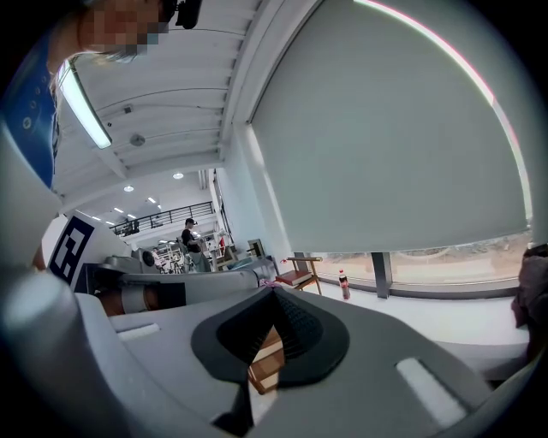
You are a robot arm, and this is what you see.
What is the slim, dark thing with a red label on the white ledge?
It's a bottle of dark drink, probably cola.
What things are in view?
In view are grey and black gripper parts, a black-and-white marker, a window with a shade, a bottle, a wooden chair, ceiling lights, a railing and people.
dist pixel column 297, row 108 to the point at pixel column 291, row 277? Tell me briefly.
Best guess: 127.3 centimetres.
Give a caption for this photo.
A fisheye view from a gripper shows a bright, high-ceilinged room with a large window shade and people nearby.
For this image, determine the depth of the point at pixel column 291, row 277. Tell me briefly.
Maybe 82.9 centimetres.
